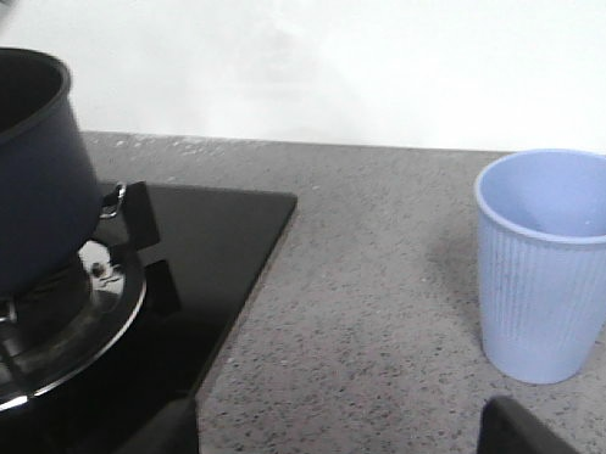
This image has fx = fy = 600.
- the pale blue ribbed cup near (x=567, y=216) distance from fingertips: 9.6in
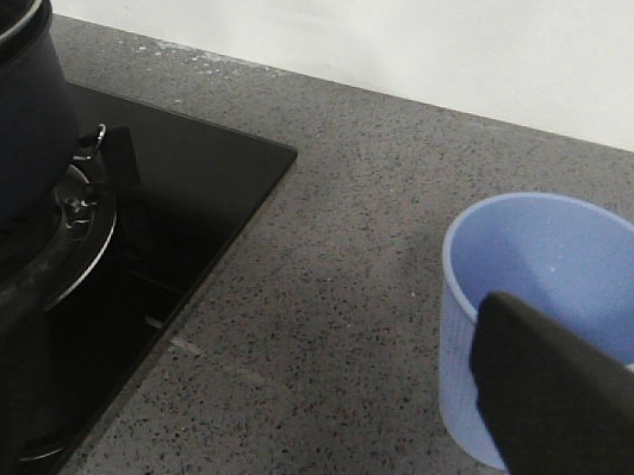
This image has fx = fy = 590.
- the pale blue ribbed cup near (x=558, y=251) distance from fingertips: 7.0in
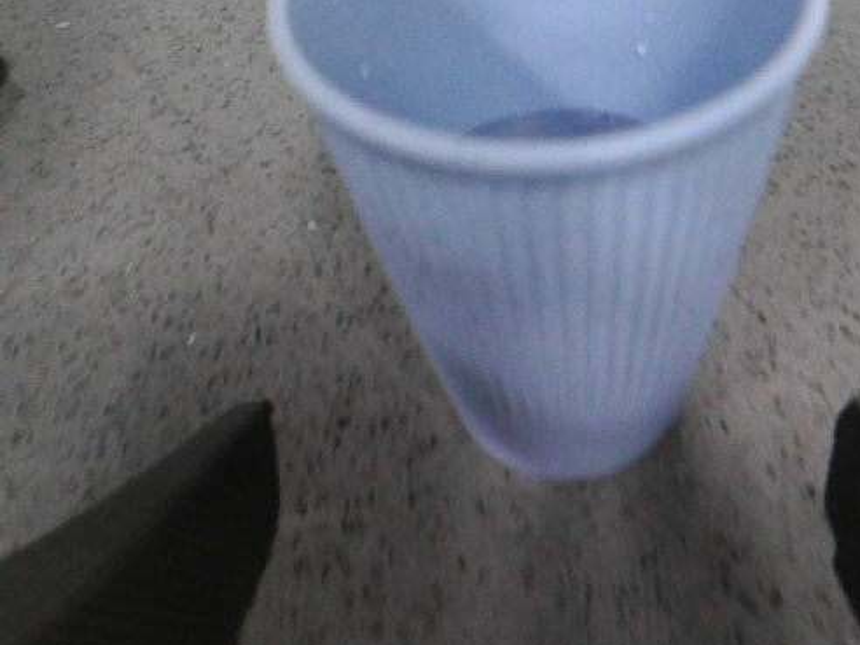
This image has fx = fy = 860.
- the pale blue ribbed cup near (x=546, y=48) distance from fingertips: 3.6in
